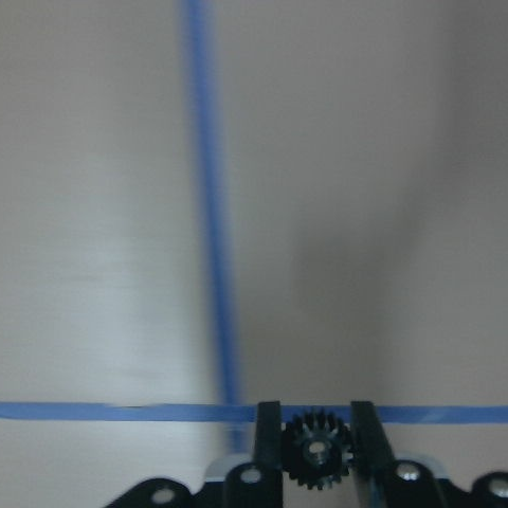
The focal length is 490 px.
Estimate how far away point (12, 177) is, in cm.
24.1
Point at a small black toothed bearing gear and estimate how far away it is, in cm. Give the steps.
Location: (318, 438)
Edge pixels: (316, 412), (316, 487)
Size in pixels = 487 − 412 = 75 px
Physical size ≈ 2.1 cm
Distance from the camera = focal length × physical size / size in pixels = 490 × 2.1 / 75 = 13.7 cm
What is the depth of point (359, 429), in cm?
13.5
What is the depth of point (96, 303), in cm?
25.1
